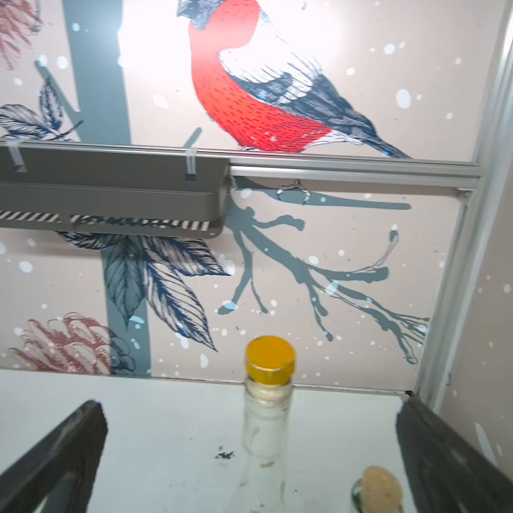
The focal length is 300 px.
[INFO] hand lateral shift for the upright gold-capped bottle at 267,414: Right: 0.009 m.
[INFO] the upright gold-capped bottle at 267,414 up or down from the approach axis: Down.
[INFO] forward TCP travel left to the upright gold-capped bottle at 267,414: 0.051 m.
